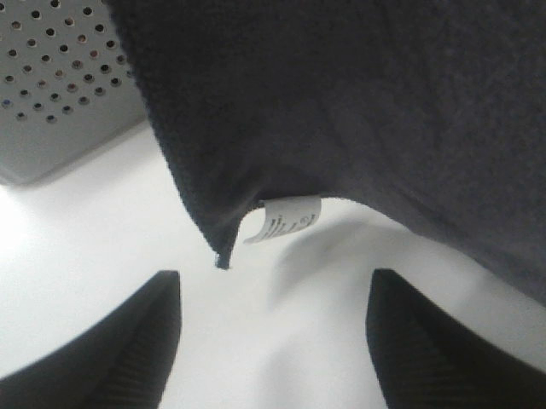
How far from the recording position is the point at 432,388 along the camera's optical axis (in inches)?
3.17

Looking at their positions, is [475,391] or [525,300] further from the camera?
[525,300]

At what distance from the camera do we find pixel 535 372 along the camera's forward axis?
0.236 ft

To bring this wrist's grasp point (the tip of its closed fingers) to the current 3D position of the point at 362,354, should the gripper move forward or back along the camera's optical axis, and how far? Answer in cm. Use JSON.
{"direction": "forward", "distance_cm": 3.5}

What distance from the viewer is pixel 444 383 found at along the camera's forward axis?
75mm

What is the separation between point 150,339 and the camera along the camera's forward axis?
3.73 inches

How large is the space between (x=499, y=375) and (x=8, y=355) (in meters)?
0.201

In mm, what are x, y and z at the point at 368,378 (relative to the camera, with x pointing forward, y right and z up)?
(151, 33, -66)

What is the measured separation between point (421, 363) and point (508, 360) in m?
0.016

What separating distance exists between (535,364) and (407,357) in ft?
0.246

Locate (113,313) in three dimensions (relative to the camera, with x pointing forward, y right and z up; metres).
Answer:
(0.091, -0.034, -0.026)

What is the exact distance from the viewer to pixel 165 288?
10.4 cm

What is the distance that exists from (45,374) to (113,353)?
11 mm

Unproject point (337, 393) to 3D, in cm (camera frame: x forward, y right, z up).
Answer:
(15.1, 2.3, -7.1)

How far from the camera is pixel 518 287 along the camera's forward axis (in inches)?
5.94

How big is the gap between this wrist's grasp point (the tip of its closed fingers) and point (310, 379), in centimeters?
5.3

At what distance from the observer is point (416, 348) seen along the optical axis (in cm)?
8.8

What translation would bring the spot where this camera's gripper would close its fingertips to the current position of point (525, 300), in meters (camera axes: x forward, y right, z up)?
(0.028, 0.086, -0.007)

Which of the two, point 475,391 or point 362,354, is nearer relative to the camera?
point 475,391

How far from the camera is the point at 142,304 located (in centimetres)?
9.4

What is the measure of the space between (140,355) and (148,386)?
0.035 ft

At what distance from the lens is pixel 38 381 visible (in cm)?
6.6
